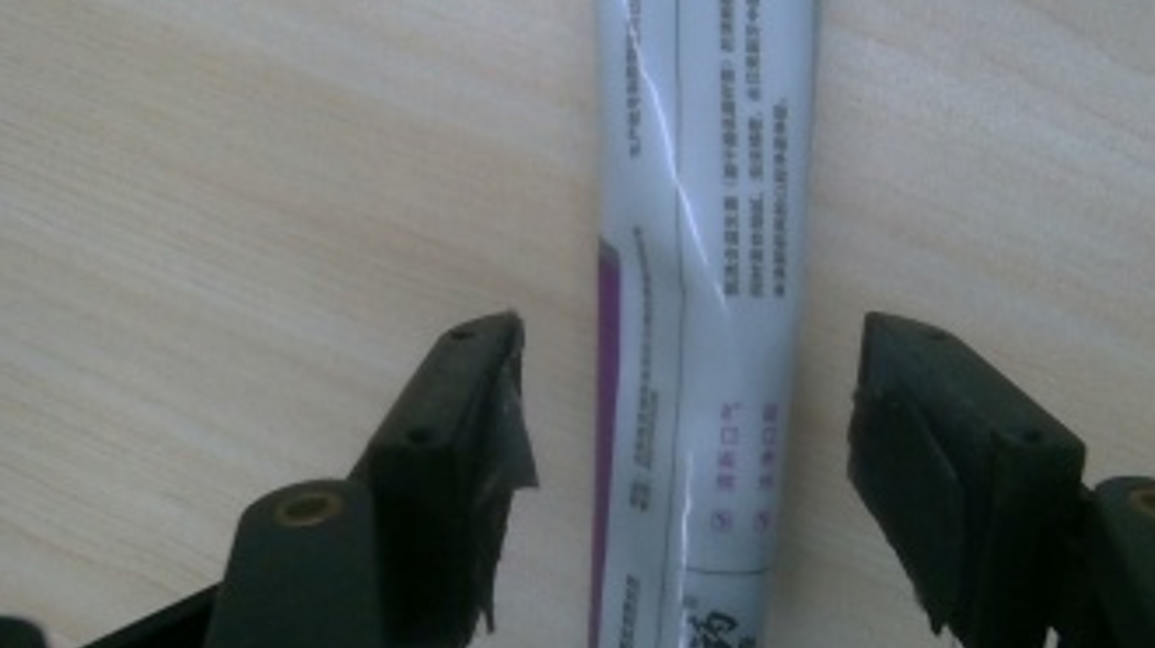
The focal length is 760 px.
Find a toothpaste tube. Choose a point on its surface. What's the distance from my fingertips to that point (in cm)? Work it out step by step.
Where the fingertips would meet: pixel (682, 363), depth ≈ 11.2 cm
Toothpaste tube: pixel (705, 250), depth ≈ 11.5 cm
Ahead = object depth - fingertip depth = 11.5 - 11.2 = 0.3 cm
Right of the fingertips ≈ 0.4 cm
Down from the fingertips ≈ -1.7 cm
Total distance = √(ahead² + right² + down²) = √(0.3² + 0.4² + (-1.7)²) = 1.8 cm
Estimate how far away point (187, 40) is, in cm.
15.4
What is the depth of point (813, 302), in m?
0.141
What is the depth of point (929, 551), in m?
0.080
